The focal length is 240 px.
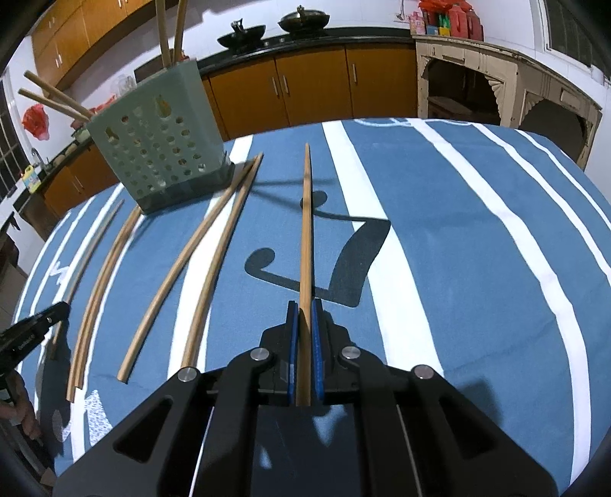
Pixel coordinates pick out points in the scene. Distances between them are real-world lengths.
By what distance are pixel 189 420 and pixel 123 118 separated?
0.815 ft

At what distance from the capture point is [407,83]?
3.358 feet

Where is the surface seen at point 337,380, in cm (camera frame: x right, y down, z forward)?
(1.0, 4.0, 6.3)

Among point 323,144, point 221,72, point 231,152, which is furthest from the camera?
point 221,72

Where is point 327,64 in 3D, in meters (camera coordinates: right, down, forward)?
(0.121, -0.984, 0.975)

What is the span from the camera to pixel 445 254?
0.143 meters

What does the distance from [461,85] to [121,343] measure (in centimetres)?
175.3

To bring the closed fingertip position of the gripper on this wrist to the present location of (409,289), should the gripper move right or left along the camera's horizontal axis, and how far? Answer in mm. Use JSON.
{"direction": "right", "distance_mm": 63}

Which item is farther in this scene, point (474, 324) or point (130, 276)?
point (130, 276)

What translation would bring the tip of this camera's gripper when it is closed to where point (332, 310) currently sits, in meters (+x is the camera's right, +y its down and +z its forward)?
(0.014, -0.001, 0.004)

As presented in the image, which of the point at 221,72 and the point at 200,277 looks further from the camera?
the point at 221,72

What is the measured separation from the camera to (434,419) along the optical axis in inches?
1.61

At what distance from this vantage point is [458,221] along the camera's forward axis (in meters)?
0.160

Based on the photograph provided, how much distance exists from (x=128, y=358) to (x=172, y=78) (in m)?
0.226

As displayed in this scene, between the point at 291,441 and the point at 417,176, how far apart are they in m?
0.232

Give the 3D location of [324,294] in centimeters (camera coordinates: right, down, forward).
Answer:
(1.2, 2.8, 14.1)

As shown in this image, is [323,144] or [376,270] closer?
[376,270]

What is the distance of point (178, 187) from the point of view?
23.0 centimetres

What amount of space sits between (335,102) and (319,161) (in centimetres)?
118.7

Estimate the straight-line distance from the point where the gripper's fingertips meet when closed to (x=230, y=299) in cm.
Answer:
5.5

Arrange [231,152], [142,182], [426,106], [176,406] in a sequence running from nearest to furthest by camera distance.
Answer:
[176,406], [142,182], [231,152], [426,106]

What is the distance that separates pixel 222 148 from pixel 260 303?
184mm

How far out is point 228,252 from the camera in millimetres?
178

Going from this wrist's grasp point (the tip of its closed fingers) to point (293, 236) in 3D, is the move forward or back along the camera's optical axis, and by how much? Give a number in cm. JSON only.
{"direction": "forward", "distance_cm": 4.8}

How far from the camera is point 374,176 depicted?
0.213m

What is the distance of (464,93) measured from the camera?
0.981 meters

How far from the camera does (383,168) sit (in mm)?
220
